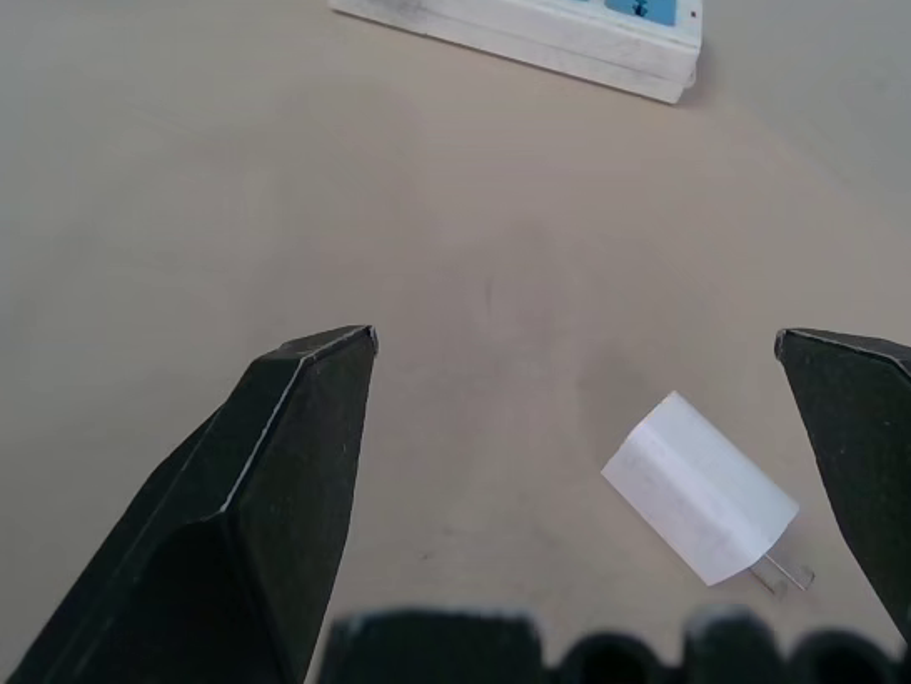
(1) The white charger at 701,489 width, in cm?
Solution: Roughly 5.0 cm.
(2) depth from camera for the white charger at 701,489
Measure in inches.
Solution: About 7.4 in from the camera.
